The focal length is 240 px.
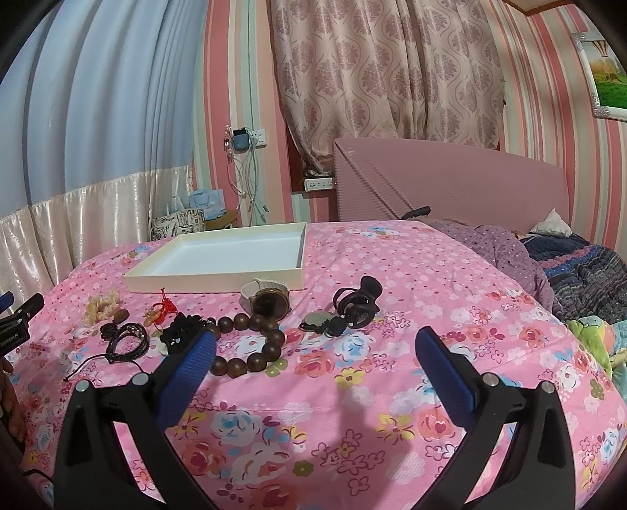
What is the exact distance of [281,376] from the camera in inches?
7.65

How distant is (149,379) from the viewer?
59 mm

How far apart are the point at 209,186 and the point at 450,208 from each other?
1.323 m

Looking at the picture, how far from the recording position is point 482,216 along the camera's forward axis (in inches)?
45.10

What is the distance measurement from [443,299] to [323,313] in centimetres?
15.7

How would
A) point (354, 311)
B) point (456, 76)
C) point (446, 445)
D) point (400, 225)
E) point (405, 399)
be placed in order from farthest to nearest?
point (456, 76) > point (400, 225) > point (354, 311) > point (405, 399) > point (446, 445)

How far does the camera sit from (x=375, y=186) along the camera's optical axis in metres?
1.111

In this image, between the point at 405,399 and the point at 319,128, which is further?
the point at 319,128

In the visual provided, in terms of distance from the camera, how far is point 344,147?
3.558 ft

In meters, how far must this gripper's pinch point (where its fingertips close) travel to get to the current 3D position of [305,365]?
0.097

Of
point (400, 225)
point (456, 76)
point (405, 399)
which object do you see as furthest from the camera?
point (456, 76)

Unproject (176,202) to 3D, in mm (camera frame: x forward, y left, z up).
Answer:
(1126, 743, 297)

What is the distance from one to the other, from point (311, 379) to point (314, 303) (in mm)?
122

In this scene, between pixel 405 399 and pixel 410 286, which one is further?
pixel 410 286

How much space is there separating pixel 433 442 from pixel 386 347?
11.1cm

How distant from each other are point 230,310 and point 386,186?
102.3 cm

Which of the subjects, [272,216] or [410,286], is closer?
[410,286]

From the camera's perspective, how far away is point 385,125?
108.4cm

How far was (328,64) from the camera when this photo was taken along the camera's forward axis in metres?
0.913

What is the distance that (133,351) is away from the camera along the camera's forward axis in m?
0.206

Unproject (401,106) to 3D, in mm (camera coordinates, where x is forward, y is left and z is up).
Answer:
(1040, -463, 805)

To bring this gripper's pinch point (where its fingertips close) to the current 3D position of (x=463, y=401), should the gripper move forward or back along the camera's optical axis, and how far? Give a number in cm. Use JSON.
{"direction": "back", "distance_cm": 7.2}

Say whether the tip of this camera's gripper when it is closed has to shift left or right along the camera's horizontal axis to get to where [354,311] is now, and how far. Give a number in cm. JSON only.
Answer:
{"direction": "right", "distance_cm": 4.1}

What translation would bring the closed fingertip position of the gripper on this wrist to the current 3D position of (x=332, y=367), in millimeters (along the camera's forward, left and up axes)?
(72, -15, -62)

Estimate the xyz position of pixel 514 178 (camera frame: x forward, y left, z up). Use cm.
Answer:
(110.1, -130.0, 51.3)

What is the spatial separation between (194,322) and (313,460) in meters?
0.196

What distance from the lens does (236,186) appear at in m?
1.219
